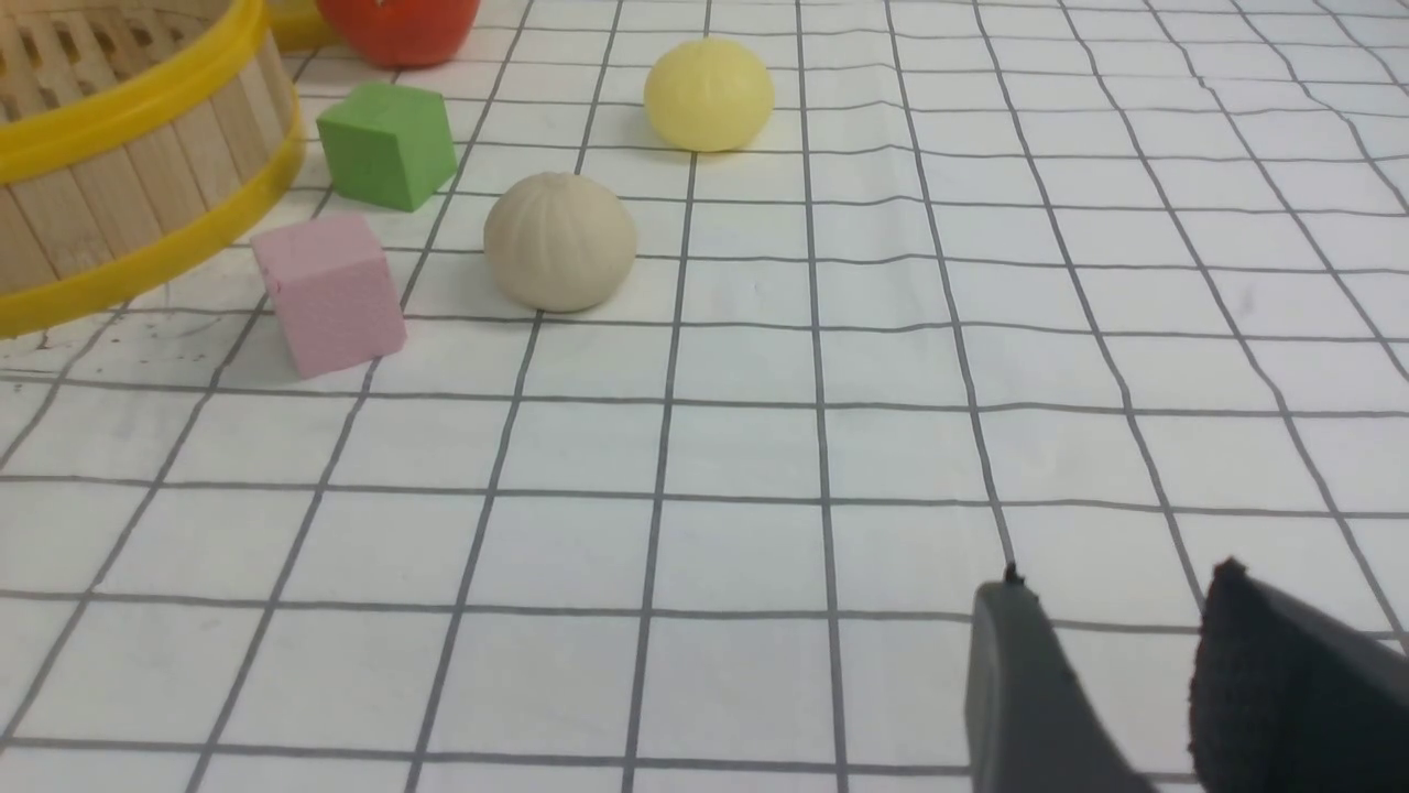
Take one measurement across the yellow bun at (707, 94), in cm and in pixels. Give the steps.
Real size ≈ 5.4 cm
Edges: (644, 94), (773, 94)
Apparent size = 773 − 644 = 129 px
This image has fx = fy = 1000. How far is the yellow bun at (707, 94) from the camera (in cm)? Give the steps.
Distance = focal length × real size ÷ apparent size = 1000 × 5.4 ÷ 129 = 41.9 cm
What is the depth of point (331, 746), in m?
0.232
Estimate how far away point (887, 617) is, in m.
0.258
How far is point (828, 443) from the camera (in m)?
0.303
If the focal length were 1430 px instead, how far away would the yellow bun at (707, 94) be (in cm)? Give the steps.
Distance = focal length × real size ÷ apparent size = 1430 × 5.4 ÷ 129 = 59.9 cm
